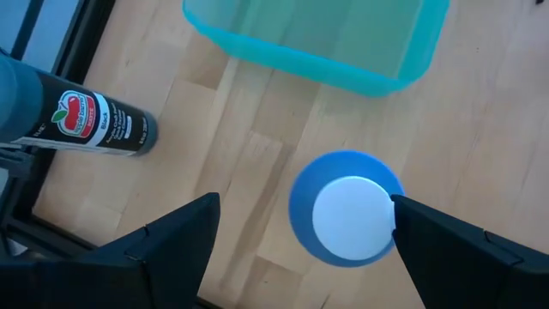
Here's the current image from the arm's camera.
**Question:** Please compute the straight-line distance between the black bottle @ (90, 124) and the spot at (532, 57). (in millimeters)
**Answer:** ~359 millimeters

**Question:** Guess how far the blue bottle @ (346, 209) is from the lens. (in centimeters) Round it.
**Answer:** The depth is 9 centimeters.

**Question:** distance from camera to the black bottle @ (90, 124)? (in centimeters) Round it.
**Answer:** I'd say 20 centimeters.

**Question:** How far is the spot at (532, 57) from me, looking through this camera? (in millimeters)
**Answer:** Around 235 millimeters.

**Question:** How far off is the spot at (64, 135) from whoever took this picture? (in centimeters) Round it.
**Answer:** I'd estimate 18 centimeters.

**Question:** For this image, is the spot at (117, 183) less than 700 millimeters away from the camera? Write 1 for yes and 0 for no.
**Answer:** 1

